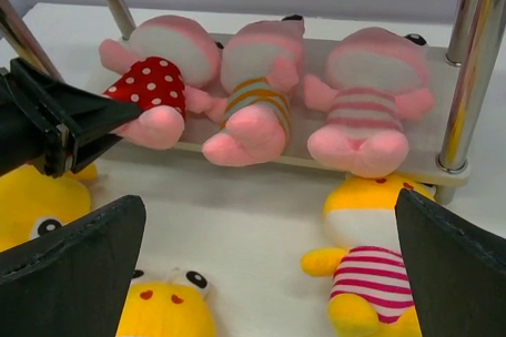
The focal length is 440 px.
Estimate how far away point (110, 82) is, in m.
0.589
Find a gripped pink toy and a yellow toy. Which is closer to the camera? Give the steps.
Gripped pink toy: pixel (169, 60), depth ≈ 49.0 cm
Yellow toy: pixel (372, 306), depth ≈ 36.5 cm
Depths: 36.5 < 49.0
Answer: yellow toy
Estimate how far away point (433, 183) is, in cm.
45.8
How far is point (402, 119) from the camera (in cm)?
43.1
